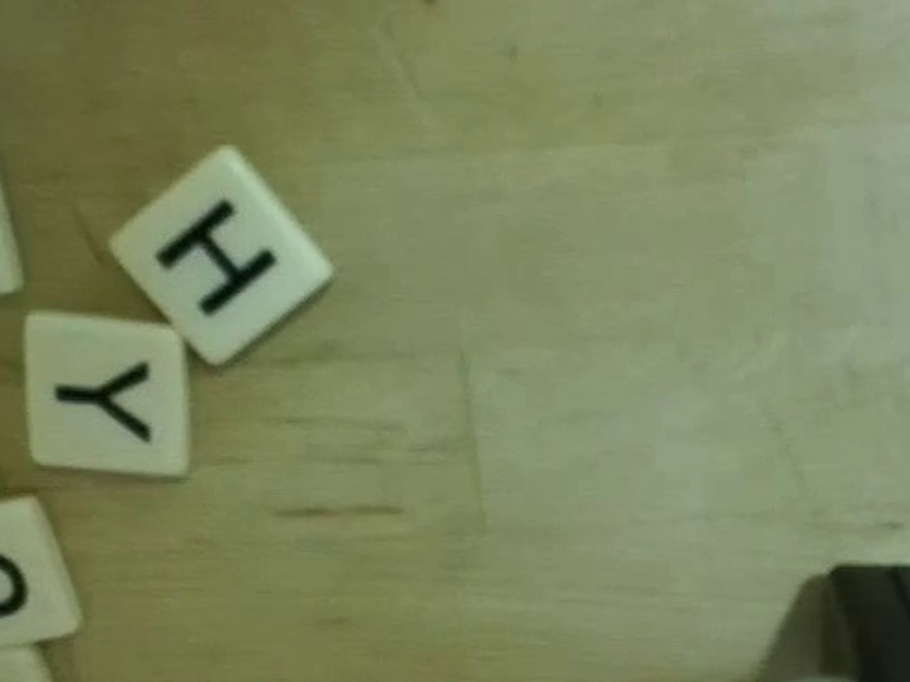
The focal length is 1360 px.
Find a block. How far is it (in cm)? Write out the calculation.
Position in the image: (219, 252)
Endpoints: (167, 190), (273, 324)
Size in pixels = √((273 - 167)² + (324 - 190)²) = 171 px
Real size ≈ 1.9 cm
Depth = focal length · real size / size in pixels = 1360 · 1.9 / 171 = 15.1 cm
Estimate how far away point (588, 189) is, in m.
0.158
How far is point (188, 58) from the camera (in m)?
0.154
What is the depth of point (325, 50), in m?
0.153
